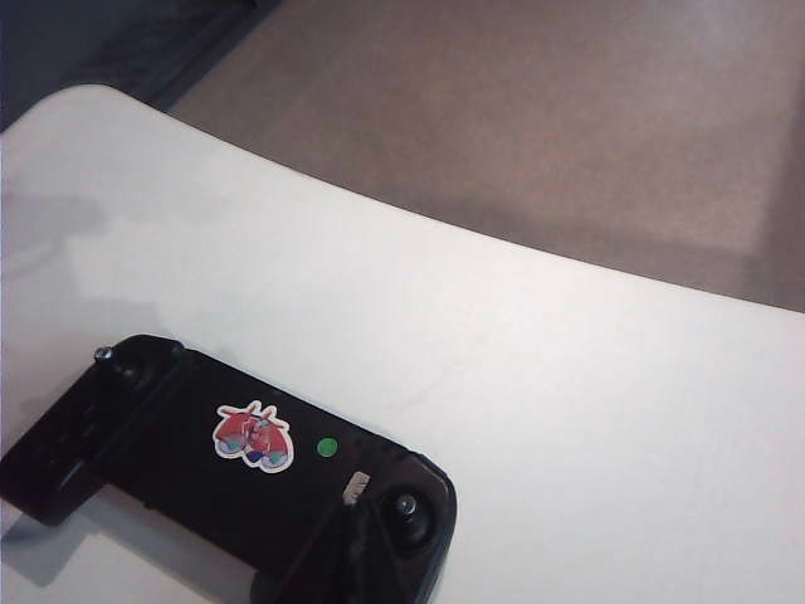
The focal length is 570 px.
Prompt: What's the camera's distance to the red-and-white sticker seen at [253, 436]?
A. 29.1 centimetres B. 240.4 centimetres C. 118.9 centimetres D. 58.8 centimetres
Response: A

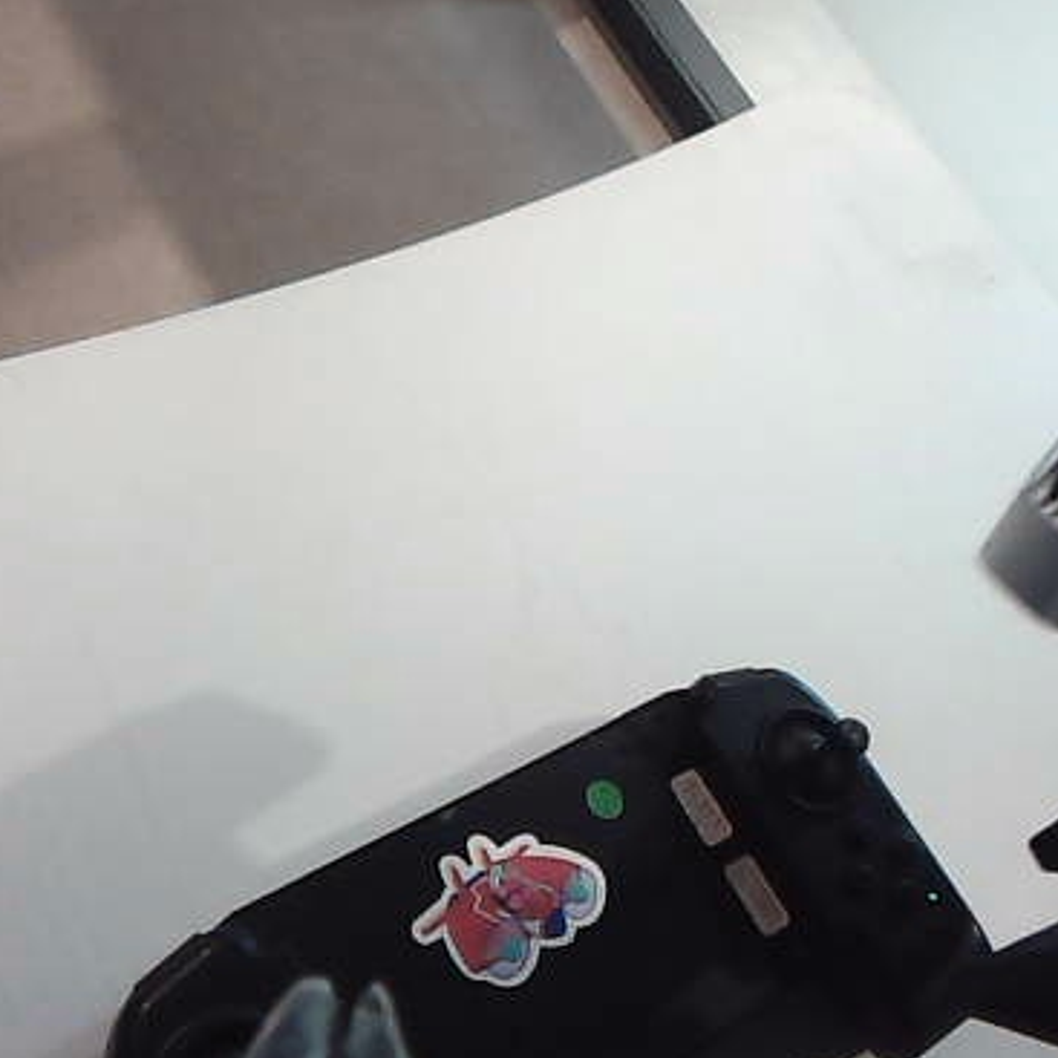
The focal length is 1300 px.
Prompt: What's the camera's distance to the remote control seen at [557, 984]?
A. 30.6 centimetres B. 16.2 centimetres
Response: A

